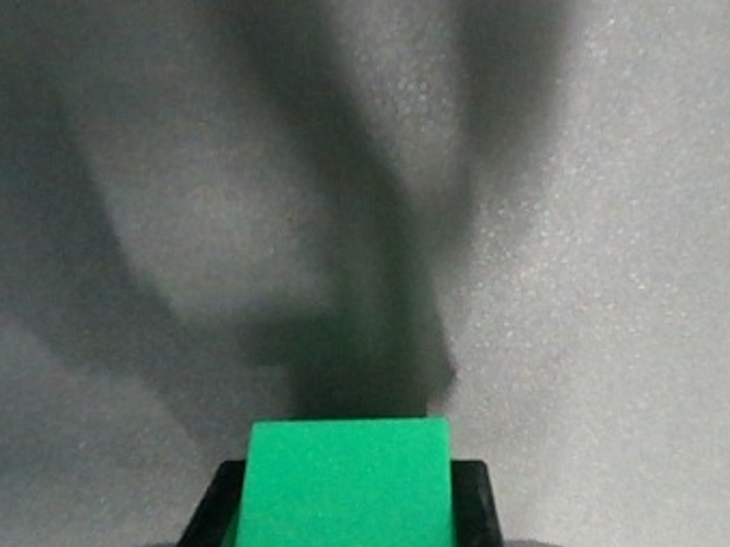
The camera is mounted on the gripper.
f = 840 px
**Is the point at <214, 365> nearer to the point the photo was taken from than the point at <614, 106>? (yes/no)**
no

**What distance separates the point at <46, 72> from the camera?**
around 112mm

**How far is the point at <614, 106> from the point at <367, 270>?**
around 48mm

